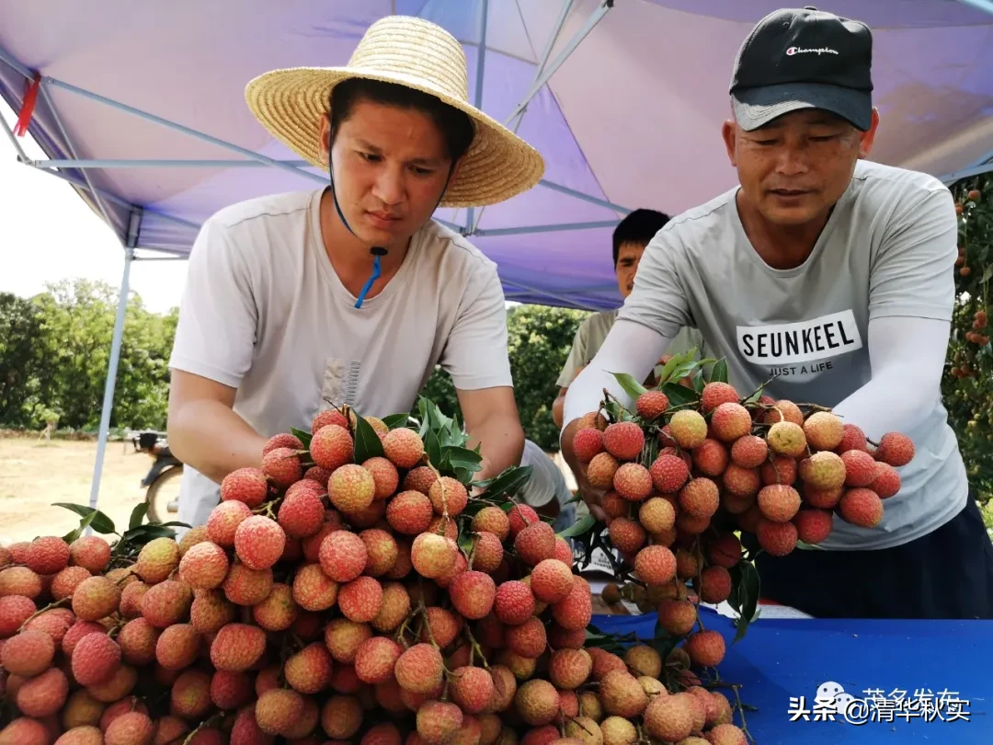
What depth does the camera see the black baseball cap @ (804, 67) at, in centimeters?
=> Approximately 90.3 cm
Give the depth of the man wearing straw hat @ (351, 266) relative to the camera. (in centimeters)
=> Approximately 110.7 cm
Give me the direct distance from the man wearing straw hat @ (351, 266) to the spot at pixel (795, 42). (in centimeters)
=> Approximately 62.7 cm
how far between the black baseball cap @ (804, 67) and the gray t-shirt @ (821, 315)
(in centimeters)
=> Approximately 31.0 cm
Determine whether the spot at pixel (321, 221) or the spot at pixel (903, 321) is closer to the camera.
=> The spot at pixel (903, 321)
